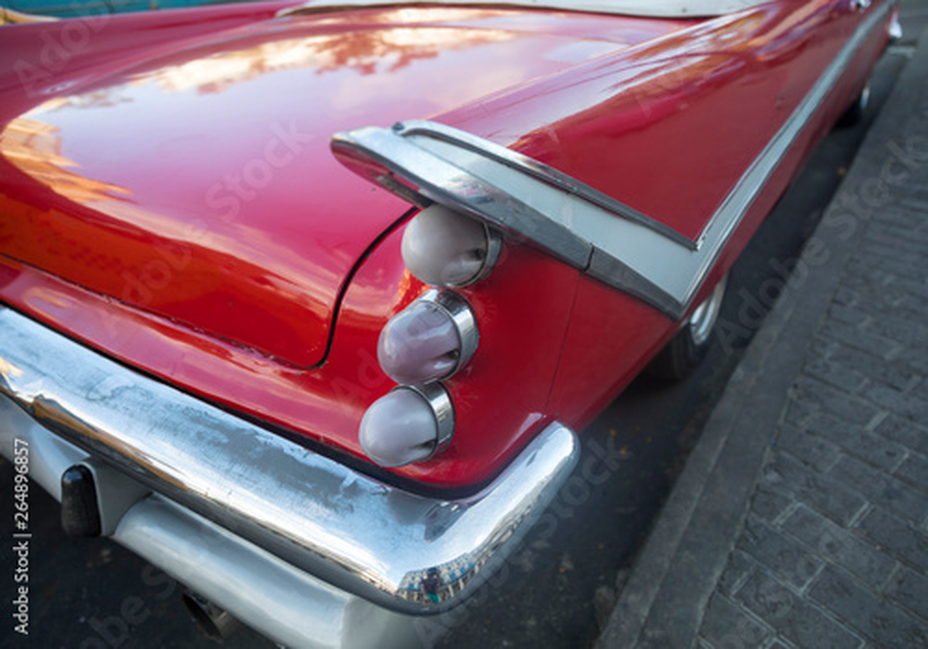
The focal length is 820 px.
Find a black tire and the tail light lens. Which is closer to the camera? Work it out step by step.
Black tire: at (691, 340), depth ≈ 189.7 cm
Tail light lens: at (429, 340), depth ≈ 91.5 cm
Compare the depths: 91.5 < 189.7
Closer: tail light lens
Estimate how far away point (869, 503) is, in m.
1.569
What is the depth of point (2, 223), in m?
1.361
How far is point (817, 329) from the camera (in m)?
2.085
